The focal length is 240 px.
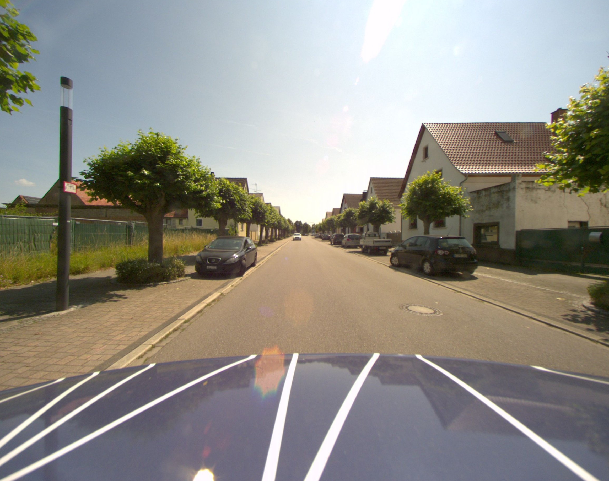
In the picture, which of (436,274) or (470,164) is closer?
(436,274)

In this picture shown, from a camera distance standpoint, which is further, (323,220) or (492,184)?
(323,220)

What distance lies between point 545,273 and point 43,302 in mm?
16546

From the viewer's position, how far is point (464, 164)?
15.4m

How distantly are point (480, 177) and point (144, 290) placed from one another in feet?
59.0

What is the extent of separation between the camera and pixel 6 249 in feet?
24.1

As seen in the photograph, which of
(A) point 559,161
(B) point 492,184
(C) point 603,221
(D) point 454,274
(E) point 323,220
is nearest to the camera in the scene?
(A) point 559,161

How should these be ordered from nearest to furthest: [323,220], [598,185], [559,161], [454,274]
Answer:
[598,185], [559,161], [454,274], [323,220]

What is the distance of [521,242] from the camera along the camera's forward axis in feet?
37.6

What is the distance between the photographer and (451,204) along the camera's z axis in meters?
12.1

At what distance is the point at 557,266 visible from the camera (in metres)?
10.5

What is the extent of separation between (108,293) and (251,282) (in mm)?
3956

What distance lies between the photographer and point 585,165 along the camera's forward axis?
18.4 feet

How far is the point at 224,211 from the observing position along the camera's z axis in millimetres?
12999

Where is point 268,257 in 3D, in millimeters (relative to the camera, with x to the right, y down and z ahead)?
(-2580, 1174, 16894)

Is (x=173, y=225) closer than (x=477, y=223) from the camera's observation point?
No

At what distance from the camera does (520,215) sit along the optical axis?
11.6 metres

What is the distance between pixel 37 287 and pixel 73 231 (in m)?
4.13

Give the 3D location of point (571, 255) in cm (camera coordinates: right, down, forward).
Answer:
(1007, 55, 942)

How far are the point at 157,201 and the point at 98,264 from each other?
16.4ft

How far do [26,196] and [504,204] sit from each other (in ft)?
320

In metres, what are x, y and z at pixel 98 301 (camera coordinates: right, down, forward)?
(-5.04, 1.47, 5.67)

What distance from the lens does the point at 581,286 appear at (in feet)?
25.6
